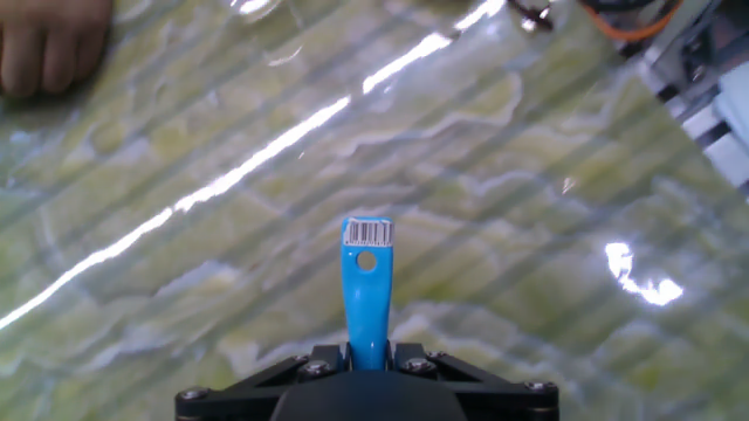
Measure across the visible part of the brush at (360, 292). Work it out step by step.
Physical size ≈ 1.5 cm
Edges: (343, 292), (391, 293)
Apparent size = sqrt((391 - 343)^2 + (293 - 292)^2) = 48 px
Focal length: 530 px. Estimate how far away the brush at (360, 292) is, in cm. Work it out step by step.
Depth = focal length * physical size / apparent size = 530 * 1.5 / 48 = 16.6 cm
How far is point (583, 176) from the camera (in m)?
0.35
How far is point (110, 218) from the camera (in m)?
0.38
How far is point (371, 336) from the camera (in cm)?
15.7
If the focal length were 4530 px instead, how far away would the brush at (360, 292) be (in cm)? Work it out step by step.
Depth = focal length * physical size / apparent size = 4530 * 1.5 / 48 = 141.6 cm
